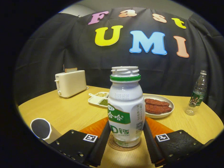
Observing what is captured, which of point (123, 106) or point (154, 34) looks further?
point (154, 34)

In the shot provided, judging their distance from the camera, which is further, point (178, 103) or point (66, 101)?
point (66, 101)

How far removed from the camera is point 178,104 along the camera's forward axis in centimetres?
32.2

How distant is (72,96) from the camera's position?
1.641ft

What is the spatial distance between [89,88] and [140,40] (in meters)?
0.712

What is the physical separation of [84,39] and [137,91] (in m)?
1.190

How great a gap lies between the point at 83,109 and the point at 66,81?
265 mm

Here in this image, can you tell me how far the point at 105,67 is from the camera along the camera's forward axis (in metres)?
0.846

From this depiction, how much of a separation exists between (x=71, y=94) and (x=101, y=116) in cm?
33.5

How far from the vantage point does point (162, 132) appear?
0.067 m

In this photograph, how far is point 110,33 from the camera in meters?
0.741

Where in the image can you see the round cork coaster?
(124, 149)

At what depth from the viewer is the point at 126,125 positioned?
8.7 cm

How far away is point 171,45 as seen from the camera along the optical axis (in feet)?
1.670

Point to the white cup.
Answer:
(41, 130)

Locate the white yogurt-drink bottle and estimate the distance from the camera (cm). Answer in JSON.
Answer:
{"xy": [125, 109], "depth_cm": 8.2}

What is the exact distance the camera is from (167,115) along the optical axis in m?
0.242

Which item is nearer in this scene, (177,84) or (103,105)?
(103,105)

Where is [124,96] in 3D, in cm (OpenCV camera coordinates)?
(1.4, 1.5, 8.4)

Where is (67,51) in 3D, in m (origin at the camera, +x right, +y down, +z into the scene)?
(-0.810, -0.628, 1.074)
